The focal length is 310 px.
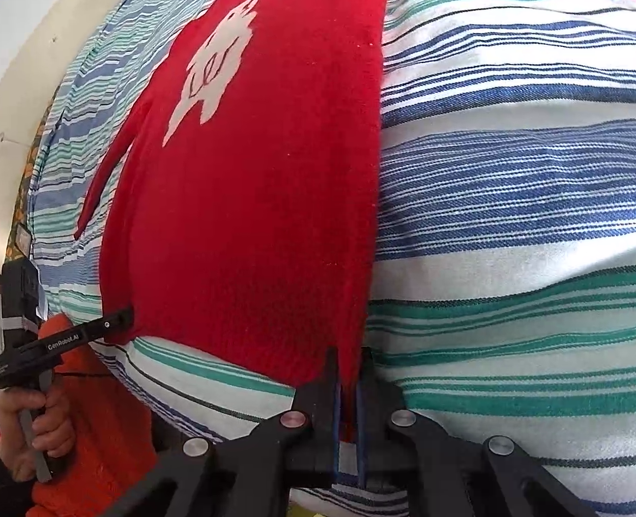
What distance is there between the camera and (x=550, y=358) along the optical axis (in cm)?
7.1

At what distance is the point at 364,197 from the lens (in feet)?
0.369

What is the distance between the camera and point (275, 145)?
0.484 ft

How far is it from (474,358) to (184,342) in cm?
16.6

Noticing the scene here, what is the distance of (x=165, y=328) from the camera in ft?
0.660

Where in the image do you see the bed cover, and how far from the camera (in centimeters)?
(546, 233), 7.6 centimeters

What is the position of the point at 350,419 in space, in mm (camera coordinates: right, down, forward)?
(10, 54, 97)

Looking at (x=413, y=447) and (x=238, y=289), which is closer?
(x=413, y=447)

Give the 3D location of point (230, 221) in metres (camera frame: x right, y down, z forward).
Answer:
(-0.046, -0.020, 0.161)

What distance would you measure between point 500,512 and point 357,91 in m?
0.152

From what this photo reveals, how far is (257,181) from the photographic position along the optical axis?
15.1cm

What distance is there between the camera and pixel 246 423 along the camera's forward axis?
0.139 metres

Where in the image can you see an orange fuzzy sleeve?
(78,416)

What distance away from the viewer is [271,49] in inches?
6.57

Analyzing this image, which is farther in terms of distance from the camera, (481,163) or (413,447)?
(481,163)

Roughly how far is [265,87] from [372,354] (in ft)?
0.494

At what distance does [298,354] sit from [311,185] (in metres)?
0.070

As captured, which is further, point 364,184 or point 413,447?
point 364,184

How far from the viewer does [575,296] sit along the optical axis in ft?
0.231

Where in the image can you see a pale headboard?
(37,80)
